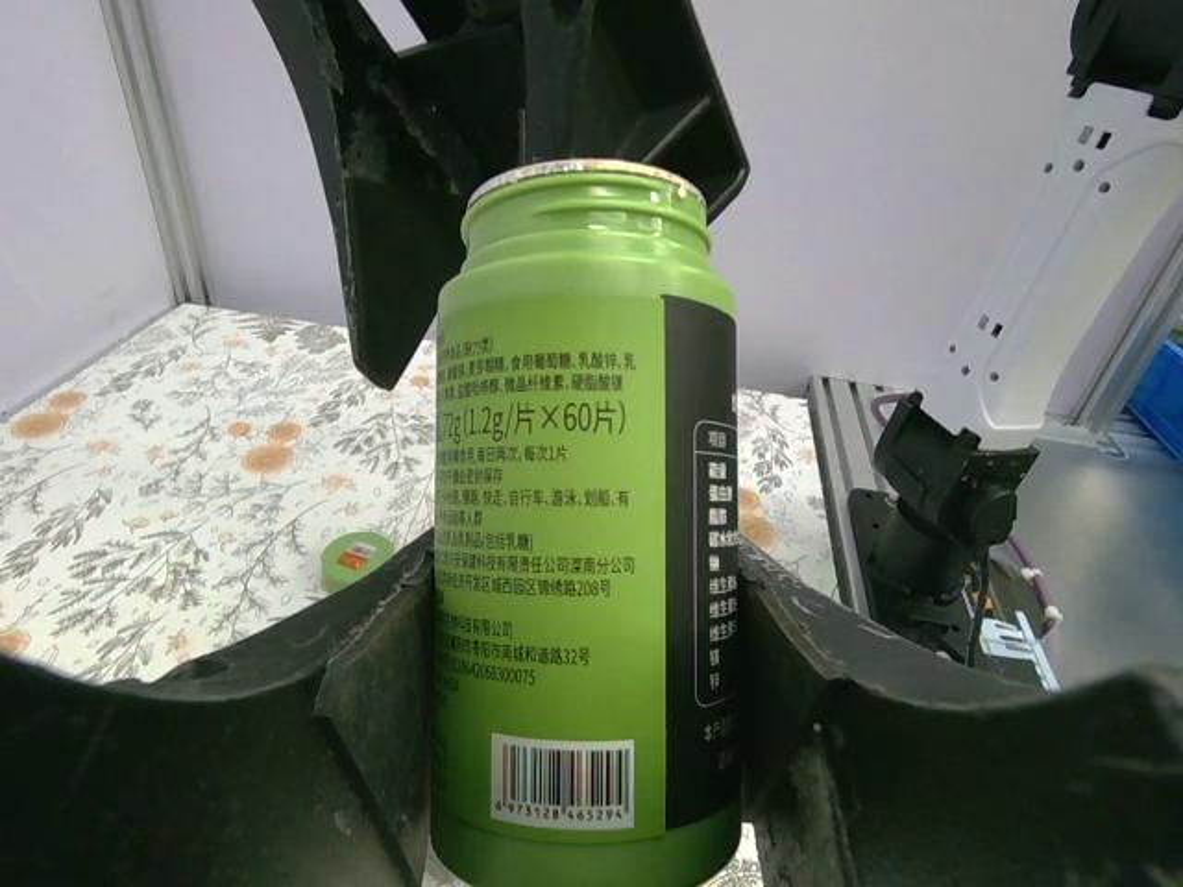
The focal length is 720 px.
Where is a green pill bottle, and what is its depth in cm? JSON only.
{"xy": [585, 767], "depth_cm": 9.5}
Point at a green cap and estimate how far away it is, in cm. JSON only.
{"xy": [355, 555], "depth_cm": 49.7}
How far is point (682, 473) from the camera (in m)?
0.101
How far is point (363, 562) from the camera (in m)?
0.493
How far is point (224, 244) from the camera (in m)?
0.825
